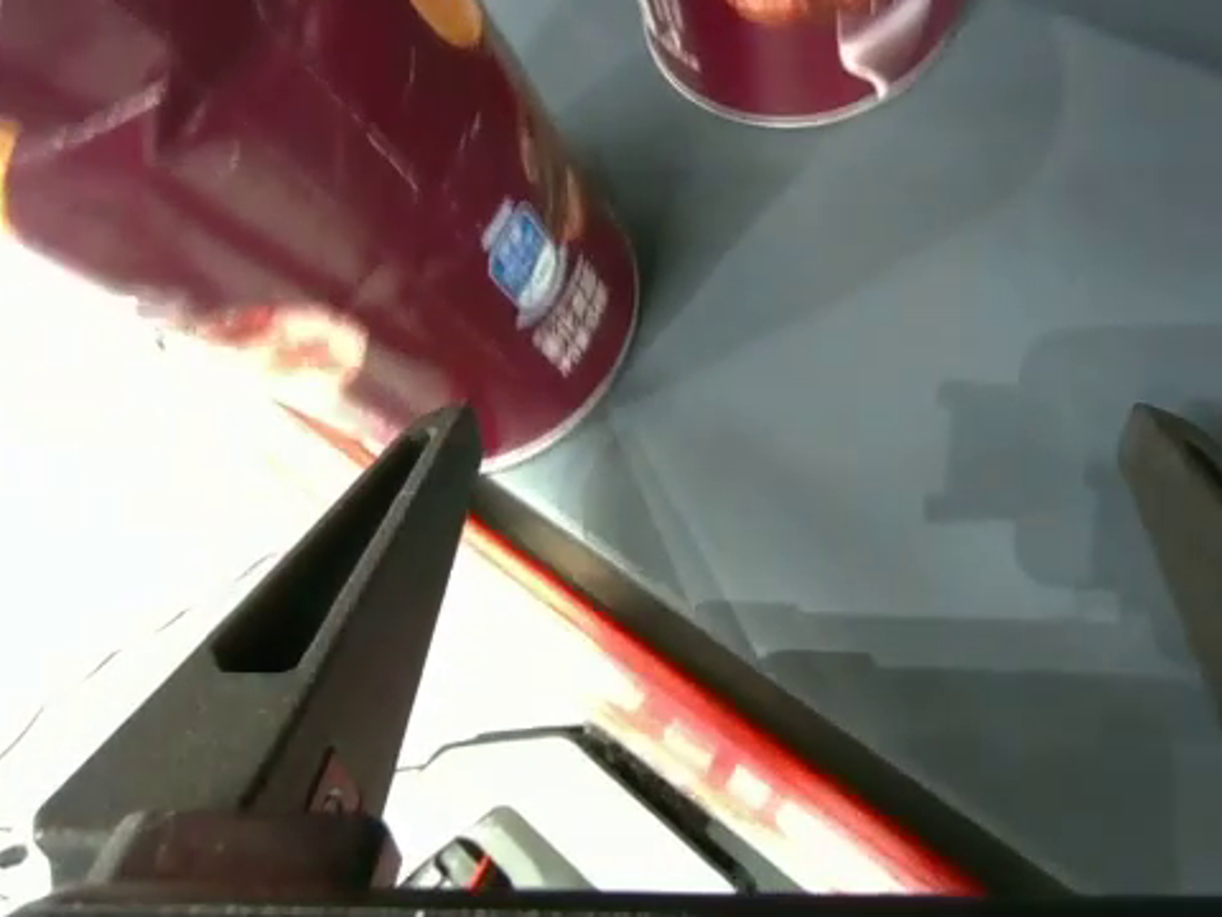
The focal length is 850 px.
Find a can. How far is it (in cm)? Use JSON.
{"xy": [777, 62], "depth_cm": 15.1}
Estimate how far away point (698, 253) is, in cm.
16.6
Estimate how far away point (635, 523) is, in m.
0.15
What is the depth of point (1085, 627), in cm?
13.4
